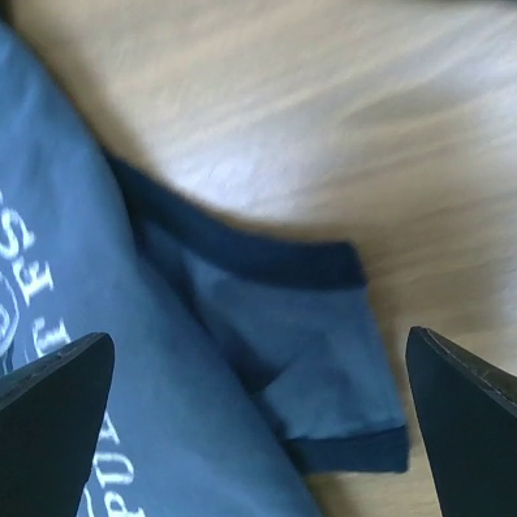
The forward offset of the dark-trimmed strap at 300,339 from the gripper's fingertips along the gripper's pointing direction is 0.018 m.
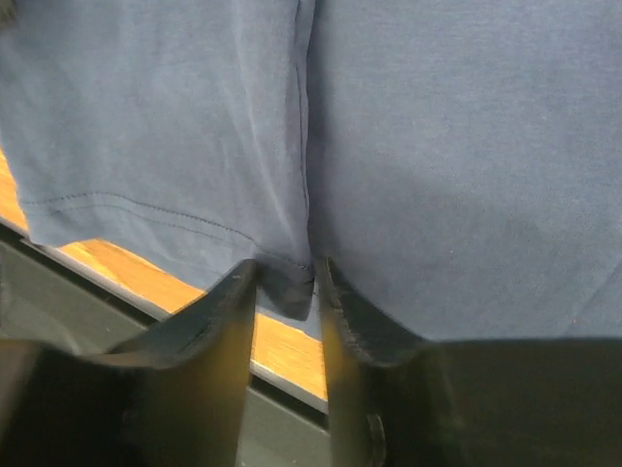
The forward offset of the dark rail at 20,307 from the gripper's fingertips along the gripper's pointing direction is 0.049 m.
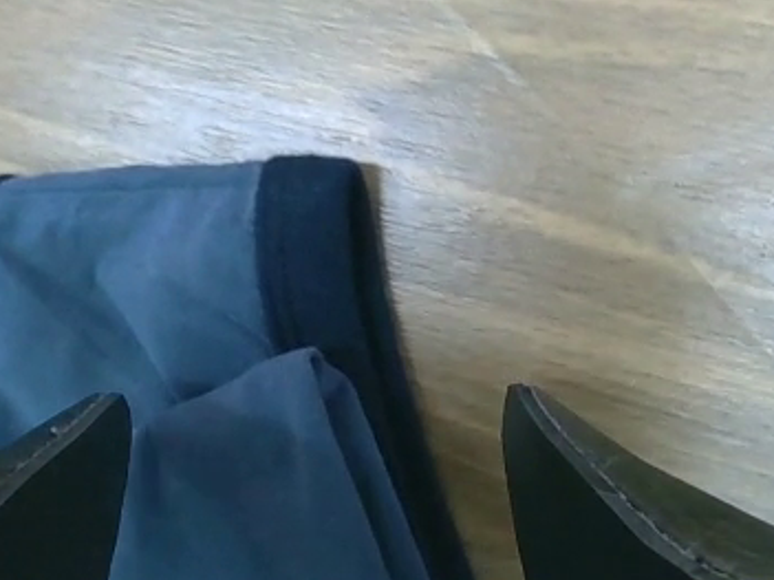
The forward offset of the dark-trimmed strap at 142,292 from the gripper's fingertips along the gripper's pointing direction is 0.021 m.
